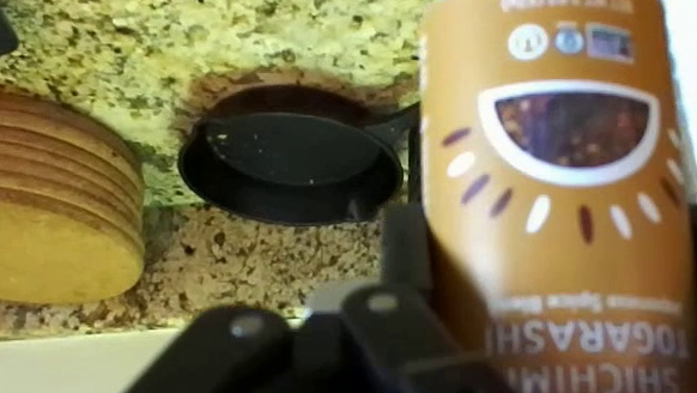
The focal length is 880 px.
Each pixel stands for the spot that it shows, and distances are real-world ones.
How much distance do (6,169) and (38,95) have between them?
0.201ft

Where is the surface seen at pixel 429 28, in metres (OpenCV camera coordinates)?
(0.015, -0.032, 0.165)

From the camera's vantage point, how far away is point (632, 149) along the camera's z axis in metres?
0.142

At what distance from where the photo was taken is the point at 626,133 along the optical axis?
143 millimetres

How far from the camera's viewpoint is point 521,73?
0.480 feet

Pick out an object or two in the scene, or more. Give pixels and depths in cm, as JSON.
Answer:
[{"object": "small black skillet", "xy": [294, 153], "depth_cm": 66.0}, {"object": "spice bottle", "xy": [568, 53], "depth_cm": 14.6}]

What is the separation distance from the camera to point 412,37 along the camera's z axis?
0.547 metres

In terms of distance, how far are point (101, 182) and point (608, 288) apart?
21.18 inches

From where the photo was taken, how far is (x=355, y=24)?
21.25 inches

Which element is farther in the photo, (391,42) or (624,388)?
(391,42)

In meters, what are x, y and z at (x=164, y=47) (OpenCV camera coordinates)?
(-0.117, -0.095, 0.565)

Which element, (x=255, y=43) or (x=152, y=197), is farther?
(x=152, y=197)

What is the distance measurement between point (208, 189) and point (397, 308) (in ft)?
1.850

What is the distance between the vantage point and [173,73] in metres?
0.589

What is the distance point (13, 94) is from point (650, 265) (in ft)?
1.830

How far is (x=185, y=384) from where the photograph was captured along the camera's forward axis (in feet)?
0.348

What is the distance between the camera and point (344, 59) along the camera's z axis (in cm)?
57.0
